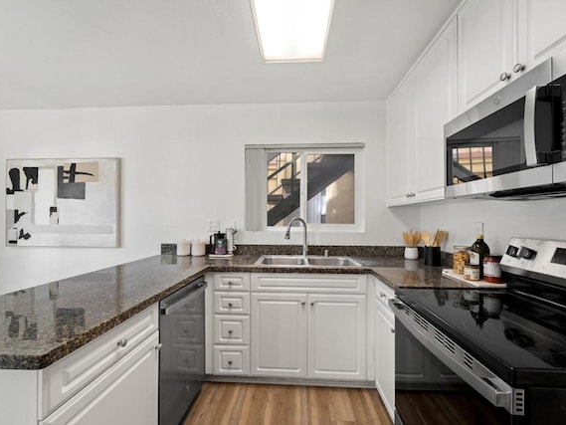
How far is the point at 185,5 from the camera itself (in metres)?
1.47

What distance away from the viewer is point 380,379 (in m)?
1.94

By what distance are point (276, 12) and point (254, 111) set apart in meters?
1.29

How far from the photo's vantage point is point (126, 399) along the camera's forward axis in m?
1.14

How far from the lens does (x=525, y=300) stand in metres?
1.26

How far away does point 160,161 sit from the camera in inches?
111

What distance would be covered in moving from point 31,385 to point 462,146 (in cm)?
171

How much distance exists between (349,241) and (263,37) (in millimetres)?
1790

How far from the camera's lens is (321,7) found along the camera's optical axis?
146 centimetres

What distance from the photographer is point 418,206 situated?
2.64 metres

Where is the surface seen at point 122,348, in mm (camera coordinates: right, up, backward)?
(-613, -521, -1123)

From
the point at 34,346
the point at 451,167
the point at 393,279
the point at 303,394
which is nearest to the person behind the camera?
the point at 34,346

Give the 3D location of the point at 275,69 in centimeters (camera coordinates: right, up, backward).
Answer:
(-6, 102, -209)

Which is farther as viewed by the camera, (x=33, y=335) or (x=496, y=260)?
(x=496, y=260)

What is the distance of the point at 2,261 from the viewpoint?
287cm

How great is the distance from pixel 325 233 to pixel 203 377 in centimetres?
153

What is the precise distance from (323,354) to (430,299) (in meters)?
1.10

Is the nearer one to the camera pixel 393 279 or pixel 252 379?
pixel 393 279

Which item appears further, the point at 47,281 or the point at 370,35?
the point at 47,281

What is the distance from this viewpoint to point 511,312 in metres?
1.11

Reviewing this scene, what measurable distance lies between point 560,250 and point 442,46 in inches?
46.4

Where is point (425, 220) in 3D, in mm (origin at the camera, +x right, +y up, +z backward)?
(1245, -70, -2587)

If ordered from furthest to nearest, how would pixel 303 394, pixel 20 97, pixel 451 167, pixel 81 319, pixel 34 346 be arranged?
pixel 20 97
pixel 303 394
pixel 451 167
pixel 81 319
pixel 34 346
